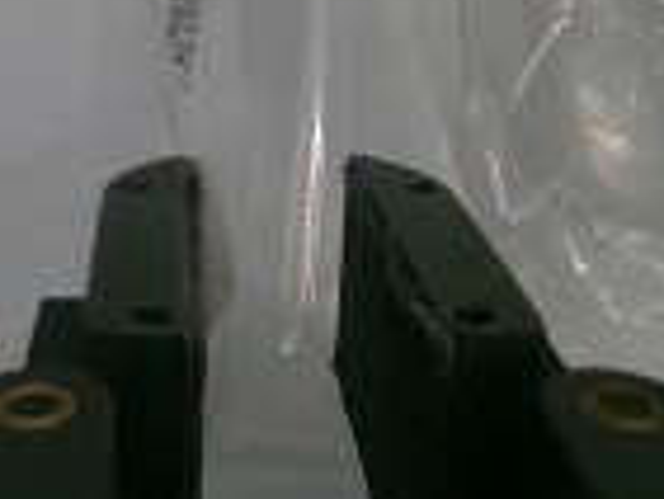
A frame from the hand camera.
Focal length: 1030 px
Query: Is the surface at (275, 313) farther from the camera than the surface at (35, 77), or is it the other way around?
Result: surface at (35, 77)
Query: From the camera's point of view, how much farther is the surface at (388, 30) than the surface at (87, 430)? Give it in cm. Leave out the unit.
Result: 5.9
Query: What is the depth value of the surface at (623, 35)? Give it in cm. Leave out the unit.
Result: 12.5
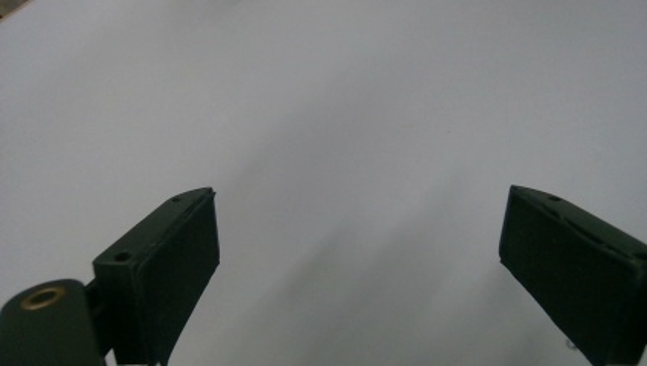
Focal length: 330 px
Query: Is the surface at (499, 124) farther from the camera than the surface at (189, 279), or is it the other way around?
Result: surface at (499, 124)
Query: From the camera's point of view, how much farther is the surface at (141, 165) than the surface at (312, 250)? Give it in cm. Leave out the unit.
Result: 4.3
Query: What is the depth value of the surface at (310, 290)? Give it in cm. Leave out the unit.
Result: 13.2
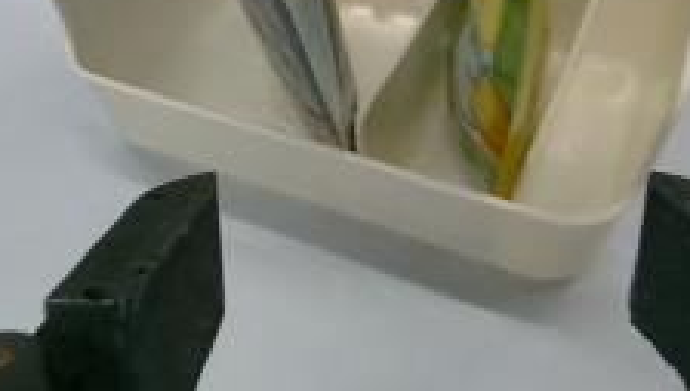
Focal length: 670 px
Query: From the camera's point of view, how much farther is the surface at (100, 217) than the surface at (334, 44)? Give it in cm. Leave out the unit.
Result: 7.4
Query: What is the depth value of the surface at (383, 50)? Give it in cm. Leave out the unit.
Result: 32.5
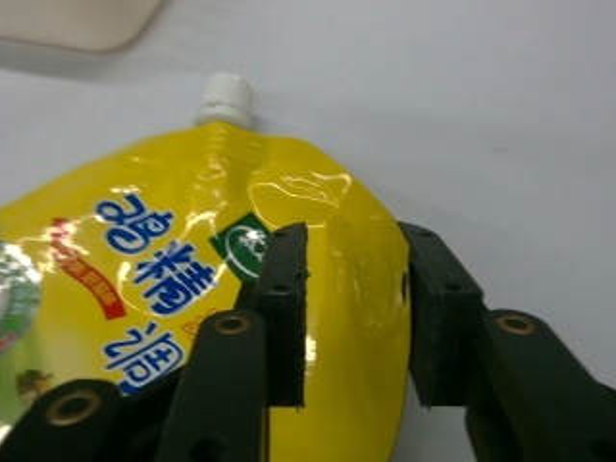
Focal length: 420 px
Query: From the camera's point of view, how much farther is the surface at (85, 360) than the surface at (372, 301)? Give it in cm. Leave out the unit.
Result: 2.6
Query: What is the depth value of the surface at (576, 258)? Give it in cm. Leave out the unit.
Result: 13.4
